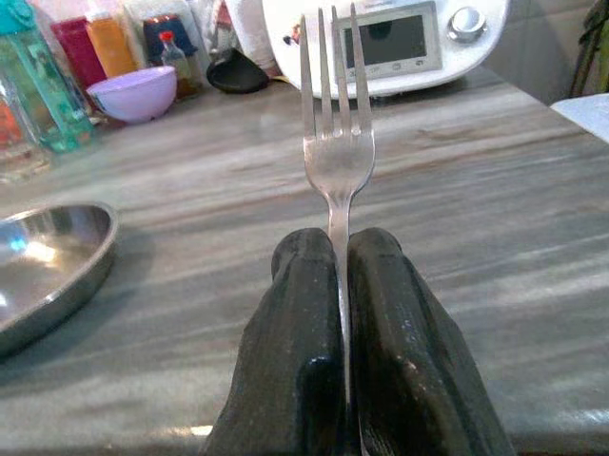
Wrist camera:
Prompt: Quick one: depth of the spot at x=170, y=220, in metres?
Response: 0.307 m

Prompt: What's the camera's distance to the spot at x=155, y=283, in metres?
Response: 0.238 m

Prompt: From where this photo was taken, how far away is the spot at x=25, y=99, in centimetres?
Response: 49.3 cm

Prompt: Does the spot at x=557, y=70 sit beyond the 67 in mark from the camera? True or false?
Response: False

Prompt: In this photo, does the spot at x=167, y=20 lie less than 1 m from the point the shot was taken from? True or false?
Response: True

